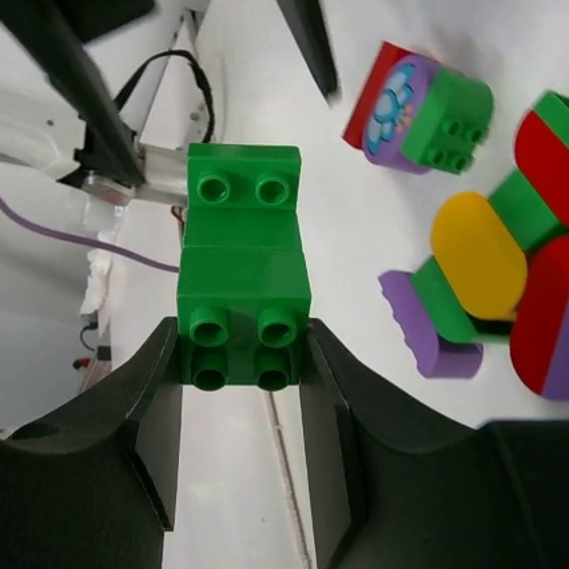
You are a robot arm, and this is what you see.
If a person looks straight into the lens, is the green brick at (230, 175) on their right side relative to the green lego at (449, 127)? Yes
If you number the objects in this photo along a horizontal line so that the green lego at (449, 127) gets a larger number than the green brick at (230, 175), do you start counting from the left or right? Left
